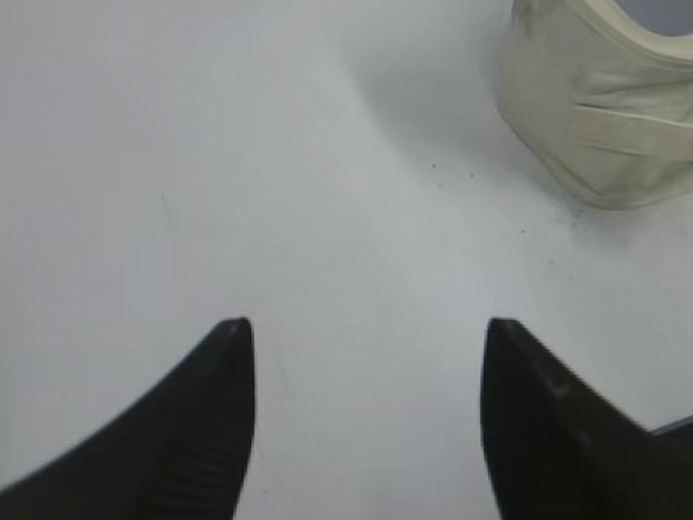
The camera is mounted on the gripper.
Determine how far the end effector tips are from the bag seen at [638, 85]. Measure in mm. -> 308 millimetres
